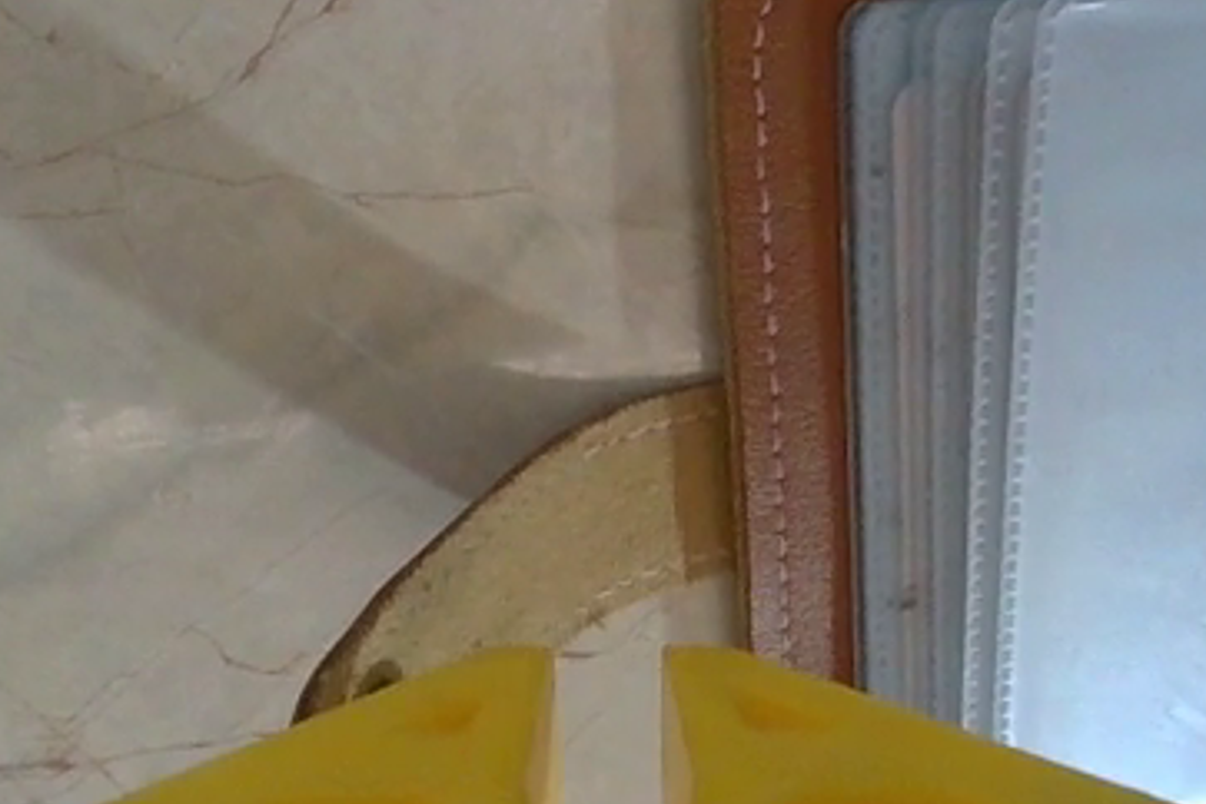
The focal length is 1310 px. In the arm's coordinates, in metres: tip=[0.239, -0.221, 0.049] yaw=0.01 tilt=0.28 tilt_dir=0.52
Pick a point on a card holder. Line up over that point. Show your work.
Card holder: pixel (782, 254)
Spot straight below the gripper: (525, 494)
Error right in the picture ~ 0.022 m
Error up in the picture ~ 0.024 m
Picture right, in the arm's axes = (cos(yaw), sin(yaw)) = (cos(0.01), sin(0.01)) = (1.000, 0.010)
Picture up, in the arm's axes = (-sin(yaw), cos(yaw)) = (-0.010, 1.000)
Move = error right * picture right + error up * picture up = 0.022 * (1.000, 0.010) + 0.024 * (-0.010, 1.000) = (0.022, 0.024) m
New position = tip + move = (0.239, -0.221) + (0.022, 0.024) = (0.261, -0.197) m
Length of the move = sqrt(0.022**2 + 0.024**2) = 0.033 m
Lined up before the move (within 0.02 m)? 0.033 >= 0.02, so no
